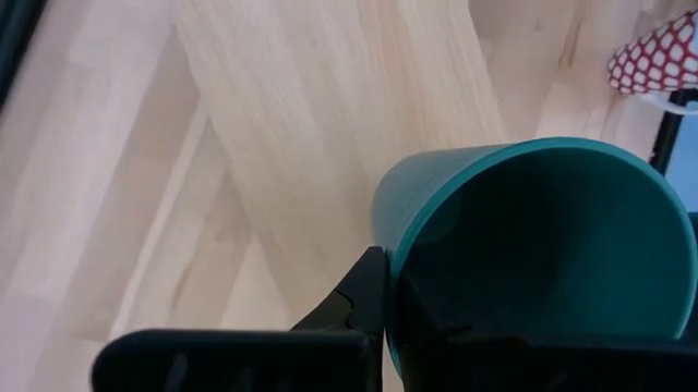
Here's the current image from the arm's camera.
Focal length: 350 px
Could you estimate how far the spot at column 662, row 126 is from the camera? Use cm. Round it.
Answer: It's 49 cm away.
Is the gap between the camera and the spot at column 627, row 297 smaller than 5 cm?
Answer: no
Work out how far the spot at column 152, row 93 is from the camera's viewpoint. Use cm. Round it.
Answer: 34 cm.
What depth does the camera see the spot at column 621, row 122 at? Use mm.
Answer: Close to 472 mm.
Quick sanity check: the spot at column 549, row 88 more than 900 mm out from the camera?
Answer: no
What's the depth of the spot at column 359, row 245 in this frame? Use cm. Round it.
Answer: It's about 25 cm away.
